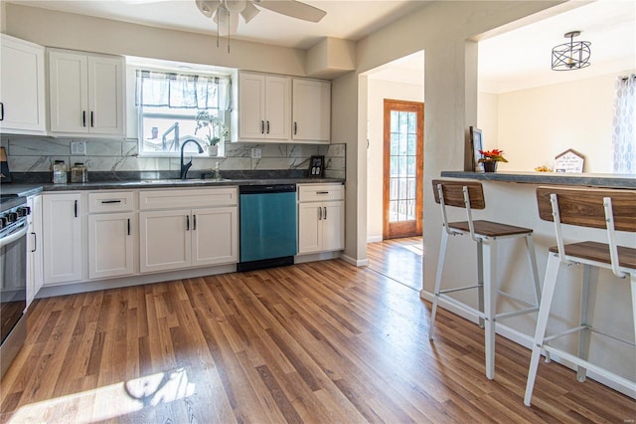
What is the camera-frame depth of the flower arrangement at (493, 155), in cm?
274.2
